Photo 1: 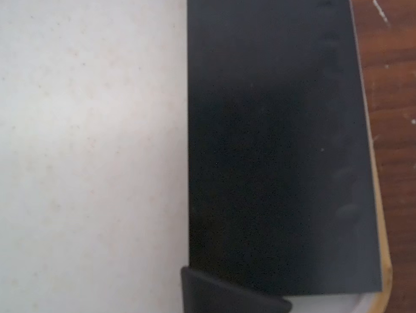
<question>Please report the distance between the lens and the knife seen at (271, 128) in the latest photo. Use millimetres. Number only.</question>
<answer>109</answer>
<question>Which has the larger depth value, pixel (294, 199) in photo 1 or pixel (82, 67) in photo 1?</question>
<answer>pixel (82, 67) in photo 1</answer>
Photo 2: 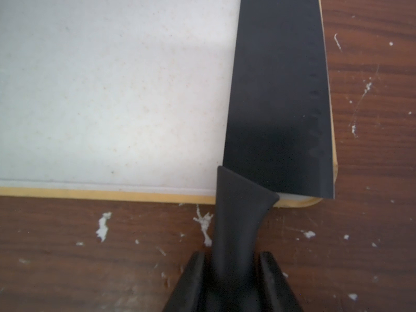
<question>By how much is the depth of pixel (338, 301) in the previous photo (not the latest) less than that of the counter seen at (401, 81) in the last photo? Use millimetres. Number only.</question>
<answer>24</answer>
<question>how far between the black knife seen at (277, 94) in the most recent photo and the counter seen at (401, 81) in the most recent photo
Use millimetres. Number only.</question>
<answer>107</answer>
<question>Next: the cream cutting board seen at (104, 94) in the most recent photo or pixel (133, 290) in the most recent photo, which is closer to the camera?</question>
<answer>pixel (133, 290) in the most recent photo</answer>
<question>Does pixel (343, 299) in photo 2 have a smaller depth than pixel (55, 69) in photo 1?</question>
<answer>Yes.</answer>
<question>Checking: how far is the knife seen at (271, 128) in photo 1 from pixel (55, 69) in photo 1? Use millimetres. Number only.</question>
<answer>95</answer>
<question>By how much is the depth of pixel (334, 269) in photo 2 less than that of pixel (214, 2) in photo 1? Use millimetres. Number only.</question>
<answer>28</answer>
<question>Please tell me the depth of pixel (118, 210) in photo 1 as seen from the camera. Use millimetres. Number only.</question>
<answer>110</answer>
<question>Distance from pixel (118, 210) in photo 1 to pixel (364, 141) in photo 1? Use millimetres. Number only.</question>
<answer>96</answer>
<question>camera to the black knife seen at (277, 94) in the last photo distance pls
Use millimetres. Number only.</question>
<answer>110</answer>
